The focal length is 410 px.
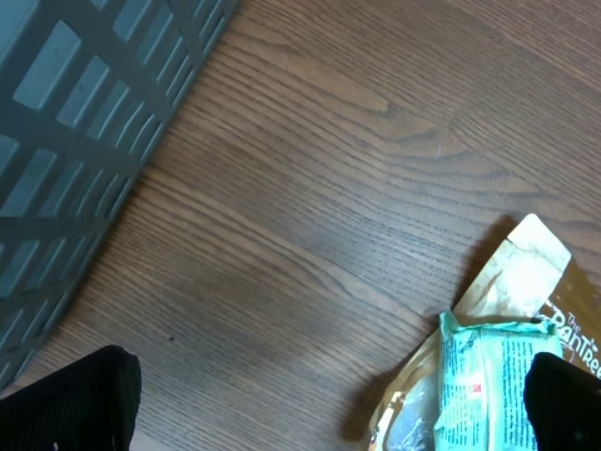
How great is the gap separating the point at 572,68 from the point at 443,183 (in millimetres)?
137

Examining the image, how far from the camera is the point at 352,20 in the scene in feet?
0.957

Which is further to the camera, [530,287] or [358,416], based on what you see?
[358,416]

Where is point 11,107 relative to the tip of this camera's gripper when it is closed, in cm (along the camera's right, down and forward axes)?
(-9.3, -7.0, 3.3)

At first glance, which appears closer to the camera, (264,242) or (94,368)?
(94,368)

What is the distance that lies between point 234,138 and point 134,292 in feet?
0.411

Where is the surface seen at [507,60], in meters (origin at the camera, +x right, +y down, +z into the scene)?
(0.155, -0.124, 0.292)

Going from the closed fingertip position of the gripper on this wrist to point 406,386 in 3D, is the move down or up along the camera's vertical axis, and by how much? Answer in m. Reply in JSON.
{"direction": "down", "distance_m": 0.072}

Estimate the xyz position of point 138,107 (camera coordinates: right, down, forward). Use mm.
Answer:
(-82, -60, 212)

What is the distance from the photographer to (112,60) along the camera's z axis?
0.166 meters

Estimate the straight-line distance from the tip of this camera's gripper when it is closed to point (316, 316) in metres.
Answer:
0.192

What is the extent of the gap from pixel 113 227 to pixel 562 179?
325mm

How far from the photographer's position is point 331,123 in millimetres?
289

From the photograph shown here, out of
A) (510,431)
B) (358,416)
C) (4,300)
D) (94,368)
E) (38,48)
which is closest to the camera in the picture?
(94,368)

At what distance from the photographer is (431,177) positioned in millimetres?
289

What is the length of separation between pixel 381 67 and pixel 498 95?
0.091 metres

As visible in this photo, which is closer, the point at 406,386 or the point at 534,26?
the point at 406,386

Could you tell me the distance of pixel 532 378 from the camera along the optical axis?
90 millimetres

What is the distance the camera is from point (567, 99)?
292 millimetres

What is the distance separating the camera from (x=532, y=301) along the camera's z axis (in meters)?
0.251

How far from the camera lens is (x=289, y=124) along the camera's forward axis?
288 millimetres

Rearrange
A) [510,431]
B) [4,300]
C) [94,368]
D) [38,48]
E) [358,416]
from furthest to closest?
1. [358,416]
2. [510,431]
3. [4,300]
4. [38,48]
5. [94,368]

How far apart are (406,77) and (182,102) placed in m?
0.158

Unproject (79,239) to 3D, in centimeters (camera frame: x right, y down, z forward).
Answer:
(-12.2, 0.8, 23.3)

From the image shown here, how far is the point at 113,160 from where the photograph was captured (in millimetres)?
218

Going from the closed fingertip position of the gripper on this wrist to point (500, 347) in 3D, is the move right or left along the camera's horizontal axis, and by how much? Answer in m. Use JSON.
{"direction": "right", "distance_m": 0.116}

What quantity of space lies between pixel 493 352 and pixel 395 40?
0.225m
